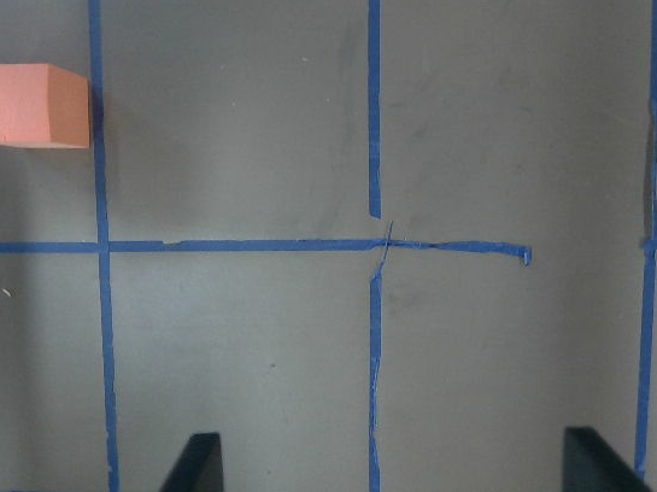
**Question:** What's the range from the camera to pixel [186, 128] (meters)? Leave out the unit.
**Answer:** 0.495

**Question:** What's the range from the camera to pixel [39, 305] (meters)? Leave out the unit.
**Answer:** 0.521

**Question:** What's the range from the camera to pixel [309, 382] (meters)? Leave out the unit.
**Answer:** 0.510

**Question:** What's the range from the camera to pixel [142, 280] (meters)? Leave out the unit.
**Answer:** 0.511

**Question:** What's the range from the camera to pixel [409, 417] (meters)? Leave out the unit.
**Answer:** 0.506

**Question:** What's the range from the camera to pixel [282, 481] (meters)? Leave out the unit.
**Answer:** 0.521

